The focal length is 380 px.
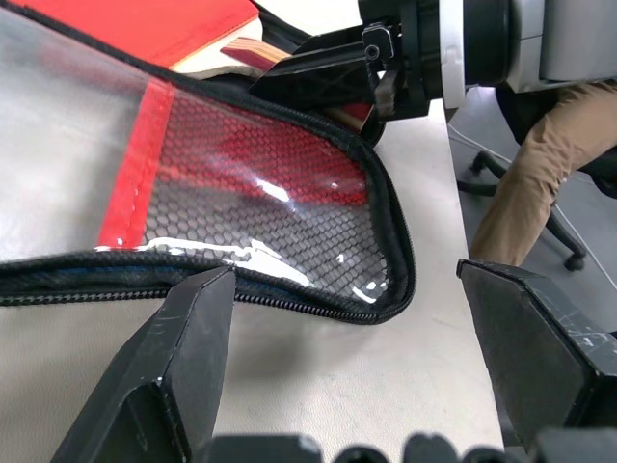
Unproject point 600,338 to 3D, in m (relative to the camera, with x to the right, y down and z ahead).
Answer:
(0.049, 0.017, 0.063)

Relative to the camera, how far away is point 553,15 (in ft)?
0.458

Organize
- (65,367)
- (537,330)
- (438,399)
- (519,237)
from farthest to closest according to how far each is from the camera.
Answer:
(519,237) → (438,399) → (65,367) → (537,330)

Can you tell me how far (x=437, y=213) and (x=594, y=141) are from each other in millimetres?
879

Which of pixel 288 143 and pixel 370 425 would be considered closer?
pixel 370 425

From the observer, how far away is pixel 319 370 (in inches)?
5.32

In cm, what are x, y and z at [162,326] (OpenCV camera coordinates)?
(-2.7, 1.6, 6.8)

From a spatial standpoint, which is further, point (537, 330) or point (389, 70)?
point (389, 70)

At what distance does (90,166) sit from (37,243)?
1.51 inches

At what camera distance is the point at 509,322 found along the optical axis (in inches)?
3.15

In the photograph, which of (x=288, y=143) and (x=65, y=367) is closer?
(x=65, y=367)

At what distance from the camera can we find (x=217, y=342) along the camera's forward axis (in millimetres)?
85

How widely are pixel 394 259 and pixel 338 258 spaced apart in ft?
0.086

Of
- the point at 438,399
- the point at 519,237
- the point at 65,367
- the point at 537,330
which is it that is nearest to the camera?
the point at 537,330

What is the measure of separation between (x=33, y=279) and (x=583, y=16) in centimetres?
20.3

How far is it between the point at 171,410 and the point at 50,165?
122 millimetres

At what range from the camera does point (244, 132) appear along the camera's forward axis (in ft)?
0.552

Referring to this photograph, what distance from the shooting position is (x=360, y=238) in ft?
0.543

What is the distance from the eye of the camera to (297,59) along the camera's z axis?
0.182m

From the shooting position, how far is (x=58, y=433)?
9.6cm

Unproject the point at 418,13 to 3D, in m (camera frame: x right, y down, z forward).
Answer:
(0.044, -0.090, 0.147)

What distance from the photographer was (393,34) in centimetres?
15.4

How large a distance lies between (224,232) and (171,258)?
0.092ft
